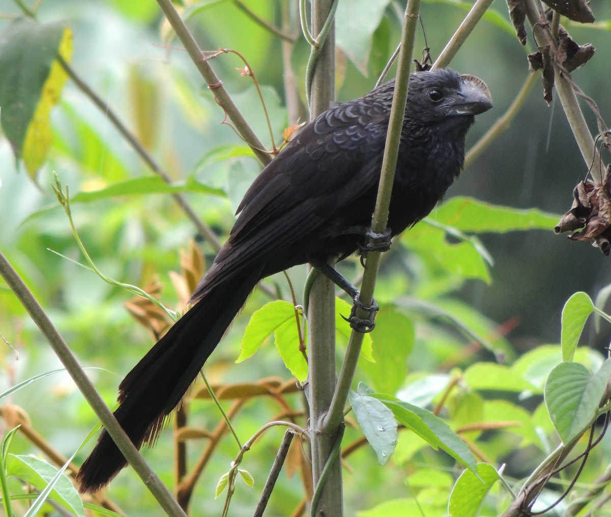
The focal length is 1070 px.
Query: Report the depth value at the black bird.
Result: 57.3cm
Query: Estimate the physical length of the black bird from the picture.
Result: 30.3cm
